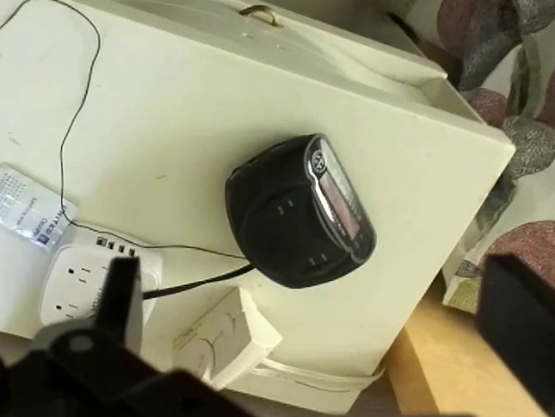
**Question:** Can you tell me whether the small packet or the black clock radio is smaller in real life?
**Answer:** the small packet

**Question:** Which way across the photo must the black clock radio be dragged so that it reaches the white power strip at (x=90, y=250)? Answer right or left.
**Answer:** left

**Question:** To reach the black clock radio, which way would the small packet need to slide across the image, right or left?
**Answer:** right

